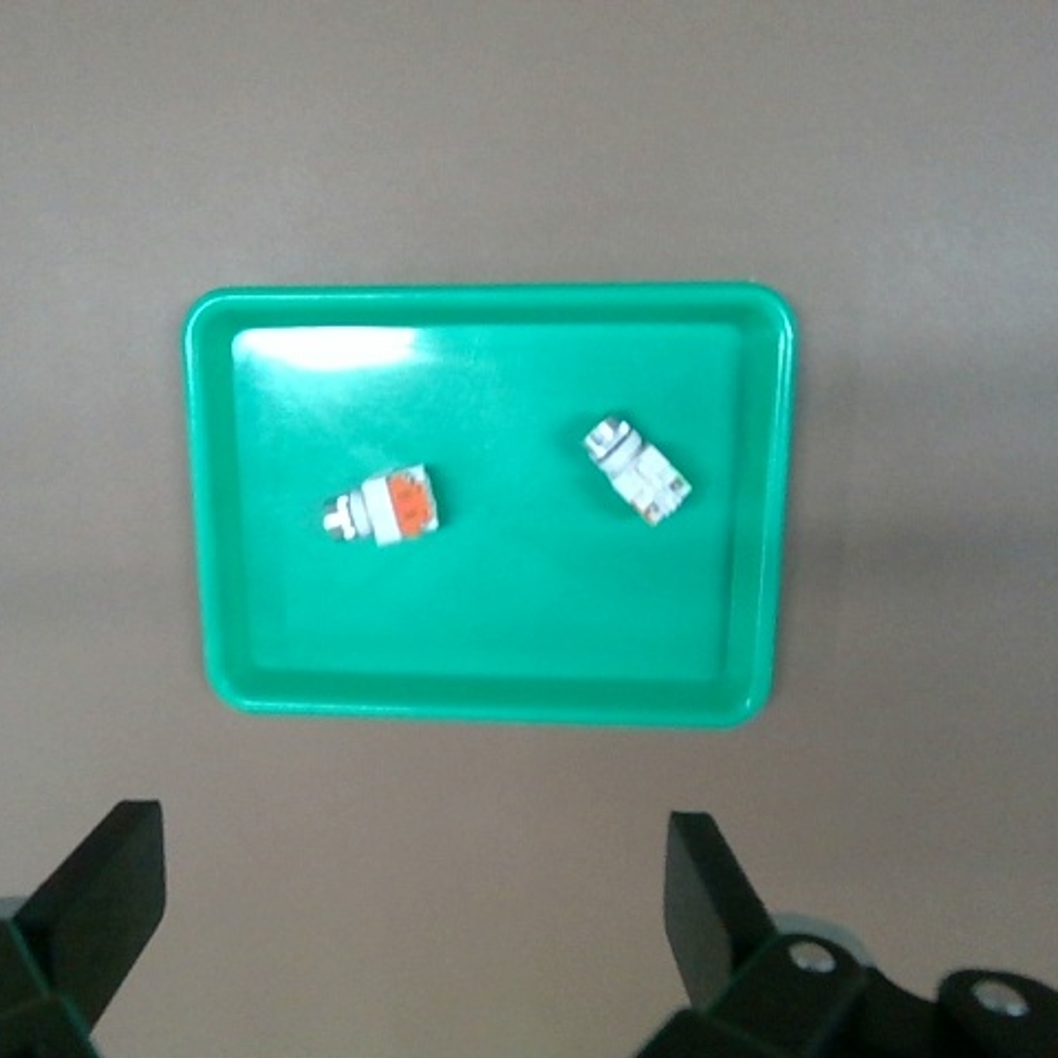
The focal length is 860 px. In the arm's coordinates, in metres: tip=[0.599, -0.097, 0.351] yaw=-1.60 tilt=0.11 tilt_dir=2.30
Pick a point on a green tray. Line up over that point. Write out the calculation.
Green tray: pixel (486, 664)
Where the gripper would land: (499, 547)
Offset right in the image ≈ -0.009 m
Offset up in the image ≈ -0.074 m
Image right, in the arm's axes = (cos(yaw), sin(yaw)) = (cos(-1.60), sin(-1.60)) = (-0.029, -1.000)
Image up, in the arm's axes = (-sin(yaw), cos(yaw)) = (1.000, -0.029)
Move = offset right × image right + offset up × image up = -0.009 × (-0.029, -1.000) + (-0.074) × (1.000, -0.029) = (-0.074, 0.011) m
New position = tip + move = (0.599, -0.097) + (-0.074, 0.011) = (0.525, -0.086) m
Length of the move = √((-0.074)² + 0.011²) = 0.075 m
Lined up to begin with (within 0.02 m)? 0.075 ≥ 0.02, so no
